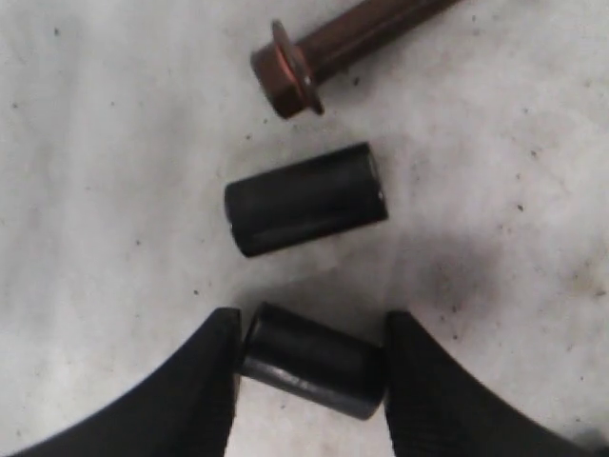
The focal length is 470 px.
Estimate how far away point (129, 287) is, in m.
0.124
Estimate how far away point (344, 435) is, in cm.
13.2
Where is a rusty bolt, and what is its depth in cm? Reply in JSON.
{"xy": [286, 69], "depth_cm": 9.1}
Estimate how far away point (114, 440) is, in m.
0.063
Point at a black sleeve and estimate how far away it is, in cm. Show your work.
Location: (314, 362)
Opposite edges: (247, 336), (385, 387)
Apparent size = sqrt((385 - 247)^2 + (387 - 336)^2) = 147 px
Real size: about 3.4 cm
Depth = focal length * real size / apparent size = 470 * 3.4 / 147 = 10.9 cm
